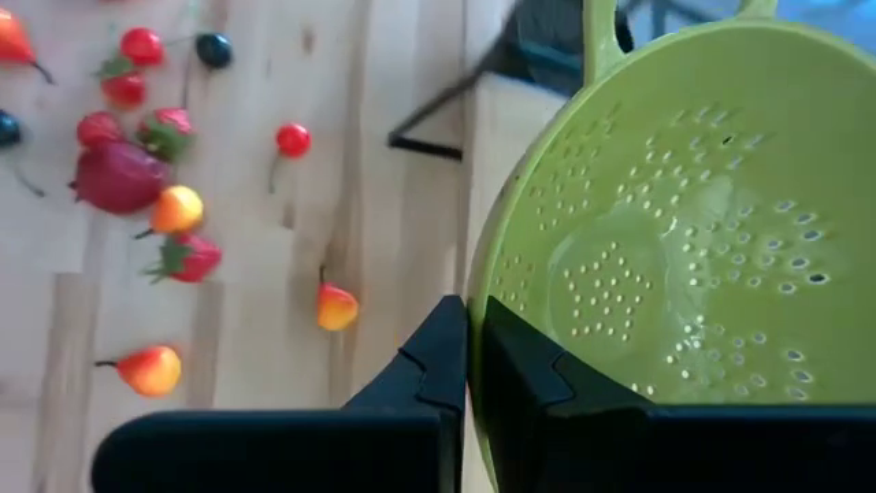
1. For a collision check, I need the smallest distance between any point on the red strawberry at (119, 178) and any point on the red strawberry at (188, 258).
~0.023 metres
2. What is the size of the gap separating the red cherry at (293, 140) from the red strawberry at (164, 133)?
~0.056 metres
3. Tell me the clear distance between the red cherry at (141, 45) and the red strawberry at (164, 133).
~0.034 metres
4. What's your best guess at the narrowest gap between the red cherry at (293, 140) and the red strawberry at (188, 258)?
~0.083 metres
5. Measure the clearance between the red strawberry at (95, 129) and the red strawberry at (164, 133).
~0.011 metres
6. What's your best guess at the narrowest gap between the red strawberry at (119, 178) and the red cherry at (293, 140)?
~0.075 metres
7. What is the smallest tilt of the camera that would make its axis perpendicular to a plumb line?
~65°
